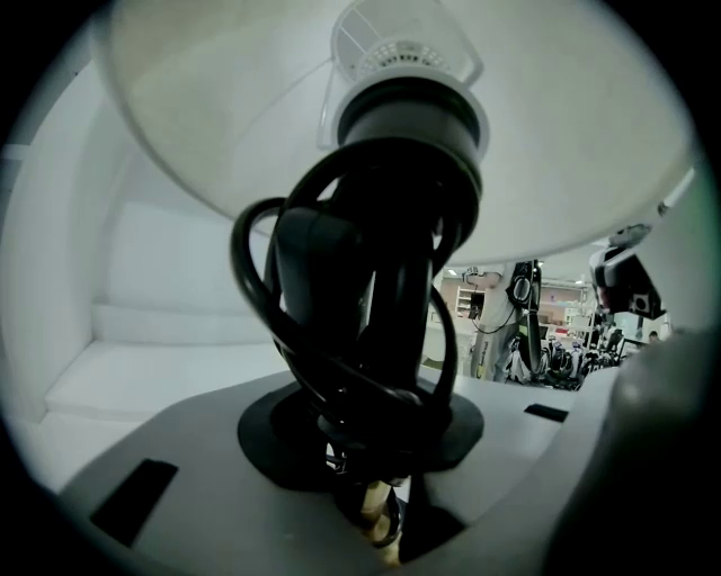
### What's the depth of the surface at (222, 384) in this frame (cm)? Tell me briefly.
The depth is 19.7 centimetres.

### Along the viewing direction, how far away is the surface at (202, 303) (cm)? Tell me briefly.
29.4 centimetres or so.

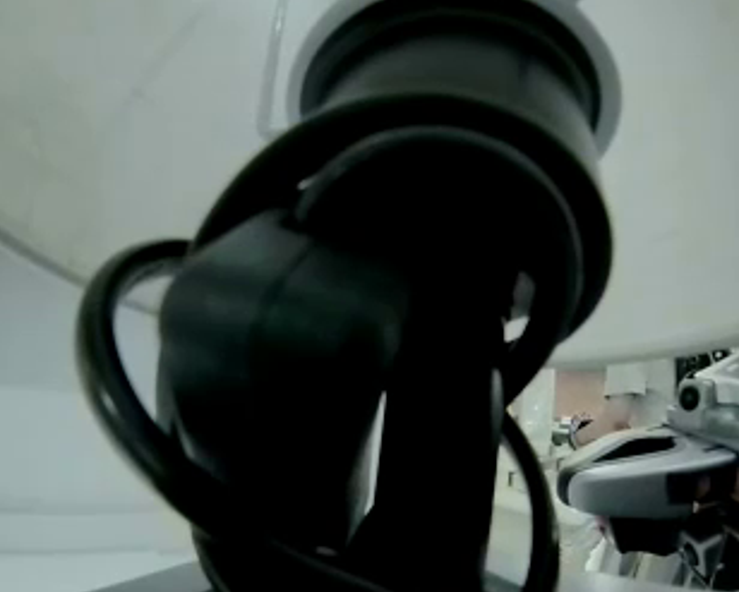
### What's the depth of the surface at (617, 504) in this frame (cm)? Tell me briefly.
The depth is 15.8 centimetres.

### Along the viewing direction, how far away is the surface at (689, 509) (cm)? Tell me briefly.
14.4 centimetres or so.

